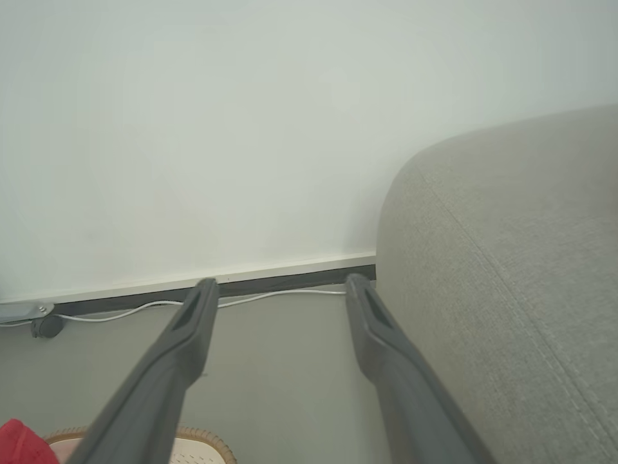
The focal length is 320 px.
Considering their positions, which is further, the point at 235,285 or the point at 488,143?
the point at 235,285

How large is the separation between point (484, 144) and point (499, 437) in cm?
27.1

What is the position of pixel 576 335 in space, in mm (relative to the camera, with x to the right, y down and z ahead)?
(132, 51, 162)

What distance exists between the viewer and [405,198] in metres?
0.362

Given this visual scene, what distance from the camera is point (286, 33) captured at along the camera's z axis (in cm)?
45.7

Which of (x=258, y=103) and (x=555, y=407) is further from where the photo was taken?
(x=258, y=103)

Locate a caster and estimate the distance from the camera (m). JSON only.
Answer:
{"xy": [46, 325], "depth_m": 0.677}

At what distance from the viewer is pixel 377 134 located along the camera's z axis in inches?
21.47

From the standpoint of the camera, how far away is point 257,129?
52.9 centimetres

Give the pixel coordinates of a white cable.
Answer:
(136,310)

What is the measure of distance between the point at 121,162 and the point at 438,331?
0.563 meters

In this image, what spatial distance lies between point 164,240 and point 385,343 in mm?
652

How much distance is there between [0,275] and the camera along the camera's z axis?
0.672 metres

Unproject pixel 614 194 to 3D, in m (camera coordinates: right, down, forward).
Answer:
(0.197, -0.024, 0.219)

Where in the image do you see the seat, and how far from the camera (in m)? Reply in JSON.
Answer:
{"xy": [541, 290], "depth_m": 0.188}

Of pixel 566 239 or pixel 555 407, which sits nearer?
pixel 555 407

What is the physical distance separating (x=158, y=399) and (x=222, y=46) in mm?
508

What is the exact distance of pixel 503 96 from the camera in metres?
0.523

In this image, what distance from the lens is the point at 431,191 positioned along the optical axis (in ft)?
1.056

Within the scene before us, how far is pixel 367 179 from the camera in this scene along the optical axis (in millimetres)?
591
